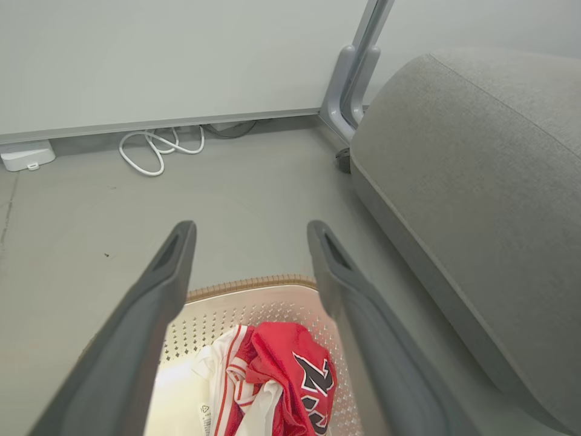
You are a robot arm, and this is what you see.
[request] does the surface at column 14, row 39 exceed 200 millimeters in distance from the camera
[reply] Yes
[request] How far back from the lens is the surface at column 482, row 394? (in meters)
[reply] Roughly 0.486 meters
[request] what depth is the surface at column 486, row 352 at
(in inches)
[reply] Roughly 16.8 inches
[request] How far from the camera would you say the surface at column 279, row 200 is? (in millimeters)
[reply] Roughly 653 millimeters
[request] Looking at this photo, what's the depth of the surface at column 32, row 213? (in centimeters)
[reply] Roughly 48.5 centimeters
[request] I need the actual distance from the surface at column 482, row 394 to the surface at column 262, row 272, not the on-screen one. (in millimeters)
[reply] Roughly 399 millimeters
